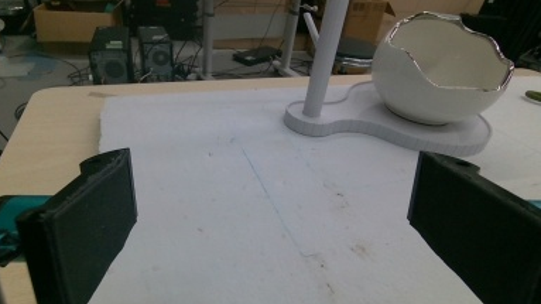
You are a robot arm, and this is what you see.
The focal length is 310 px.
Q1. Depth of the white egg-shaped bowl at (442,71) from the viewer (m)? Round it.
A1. Somewhere near 0.38 m.

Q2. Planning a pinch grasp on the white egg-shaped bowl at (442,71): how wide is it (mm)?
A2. About 123 mm.

